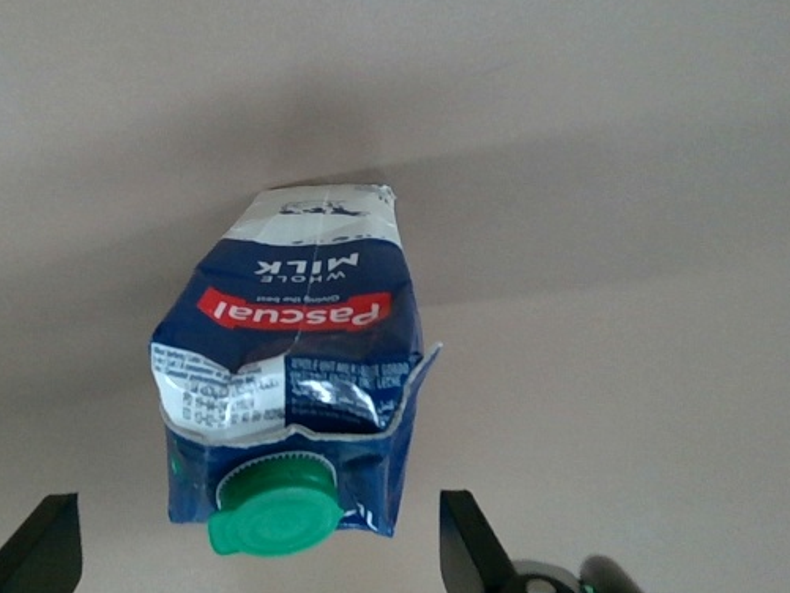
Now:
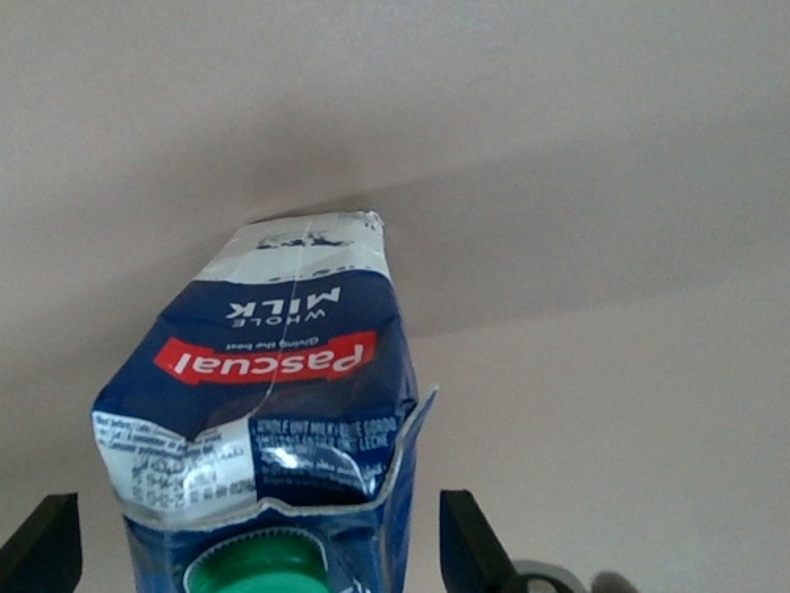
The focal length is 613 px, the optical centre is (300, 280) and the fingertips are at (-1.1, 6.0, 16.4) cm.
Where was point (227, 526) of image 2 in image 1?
[260, 444]
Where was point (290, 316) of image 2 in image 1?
[313, 275]
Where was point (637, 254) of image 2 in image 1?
[630, 242]
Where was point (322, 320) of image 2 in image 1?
[342, 281]
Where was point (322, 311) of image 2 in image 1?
[342, 273]
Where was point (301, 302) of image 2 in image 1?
[323, 263]
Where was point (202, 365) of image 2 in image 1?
[237, 312]
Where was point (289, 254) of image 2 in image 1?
[310, 220]
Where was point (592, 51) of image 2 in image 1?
[604, 48]
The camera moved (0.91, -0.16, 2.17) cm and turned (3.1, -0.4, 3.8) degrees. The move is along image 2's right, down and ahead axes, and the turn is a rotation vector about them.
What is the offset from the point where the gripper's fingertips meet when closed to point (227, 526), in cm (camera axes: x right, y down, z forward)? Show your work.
Match in image 1: (260, 444)
Lens distortion: small
With the camera's turn undone = (260, 444) rotated by (-3.1, 0.4, -3.8) degrees = (276, 482)
Shift in x = 276 - 227 = 49 px
Pixels from centre = 276 - 300 = -24 px
Depth = (focal length * move right - pixels from centre * move ahead) / shift = (613 * 0.91 - (-24) * 2.17) / 49 = (557.83 - (-52.08)) / 49 = 609.91 / 49 = 12.4 cm
Right of the camera = (x - centre x) * depth / focal length = (227 - 300) * 12.4 / 613 = -1.5 cm
Down from the camera = (y - centre y) * depth / focal length = (526 - 280) * 12.4 / 613 = 5.0 cm
From the fingertips = (right, down, depth) - fingertips = (-1.5, 5.0, 12.4) - (-1.1, 6.0, 16.4) = (-0.4, -1.0, -4.0) cm
Between the fingers? maybe
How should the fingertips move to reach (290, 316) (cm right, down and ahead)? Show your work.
Match in image 1: (313, 275)
Lens distortion: small
With the camera's turn undone = (313, 275) rotated by (-3.1, 0.4, -3.8) degrees = (318, 307)
Shift in x = 318 - 290 = 28 px
Pixels from centre = 318 - 300 = 18 px
Depth = (focal length * move right - pixels from centre * move ahead) / shift = (613 * 0.91 - 18 * 2.17) / 28 = (557.83 - 39.06) / 28 = 518.77 / 28 = 18.5 cm
Right of the camera = (x - centre x) * depth / focal length = (290 - 300) * 18.5 / 613 = -0.3 cm
Down from the camera = (y - centre y) * depth / focal length = (316 - 280) * 18.5 / 613 = 1.1 cm
From the fingertips = (right, down, depth) - fingertips = (-0.3, 1.1, 18.5) - (-1.1, 6.0, 16.4) = (0.8, -4.9, 2.1) cm
Between the fingers? no
